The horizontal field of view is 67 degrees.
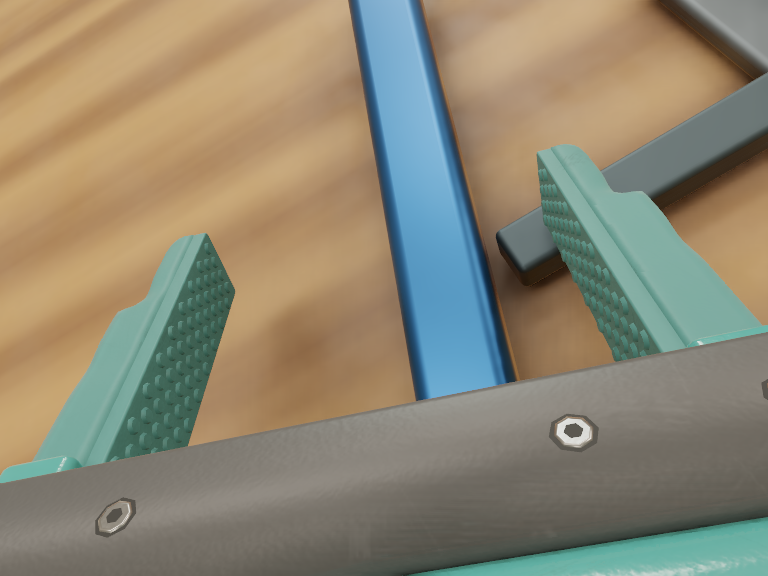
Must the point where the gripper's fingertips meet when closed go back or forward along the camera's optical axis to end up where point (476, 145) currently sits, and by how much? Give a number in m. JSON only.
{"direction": "forward", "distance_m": 0.033}

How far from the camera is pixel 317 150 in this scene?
0.672ft

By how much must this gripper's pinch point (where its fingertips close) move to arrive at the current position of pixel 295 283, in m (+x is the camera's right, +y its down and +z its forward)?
(-0.026, 0.015, 0.033)

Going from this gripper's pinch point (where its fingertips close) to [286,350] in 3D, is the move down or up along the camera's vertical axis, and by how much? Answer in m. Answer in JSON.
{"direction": "down", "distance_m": 0.035}

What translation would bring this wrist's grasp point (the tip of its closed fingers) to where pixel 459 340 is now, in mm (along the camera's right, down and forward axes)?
(20, 28, -18)

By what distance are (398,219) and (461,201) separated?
0.055 feet

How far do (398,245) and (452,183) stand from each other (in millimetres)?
22

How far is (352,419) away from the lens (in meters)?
0.067

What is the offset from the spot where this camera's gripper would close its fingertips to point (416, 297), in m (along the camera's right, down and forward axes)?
(0.010, 0.019, -0.011)

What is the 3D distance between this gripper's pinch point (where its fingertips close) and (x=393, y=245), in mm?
7

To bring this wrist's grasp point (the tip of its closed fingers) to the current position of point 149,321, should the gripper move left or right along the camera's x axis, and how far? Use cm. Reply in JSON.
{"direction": "left", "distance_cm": 4.6}

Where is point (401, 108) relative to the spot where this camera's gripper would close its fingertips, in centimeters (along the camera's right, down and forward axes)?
(0.7, -3.5, 1.5)

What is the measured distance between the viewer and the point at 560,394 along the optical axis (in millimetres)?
63

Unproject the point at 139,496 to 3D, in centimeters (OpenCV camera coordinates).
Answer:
(-2.8, 2.4, 6.6)

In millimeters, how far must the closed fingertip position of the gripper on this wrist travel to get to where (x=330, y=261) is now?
37

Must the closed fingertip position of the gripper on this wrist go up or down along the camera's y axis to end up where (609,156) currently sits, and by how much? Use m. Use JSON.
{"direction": "up", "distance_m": 0.022}

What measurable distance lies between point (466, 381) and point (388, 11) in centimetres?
12.2

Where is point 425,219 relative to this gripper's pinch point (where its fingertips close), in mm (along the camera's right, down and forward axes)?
(13, -1, -3)

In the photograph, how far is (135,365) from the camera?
111 mm

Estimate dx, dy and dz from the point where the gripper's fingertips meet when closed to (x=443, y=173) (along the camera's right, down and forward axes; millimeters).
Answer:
(18, -14, 1)
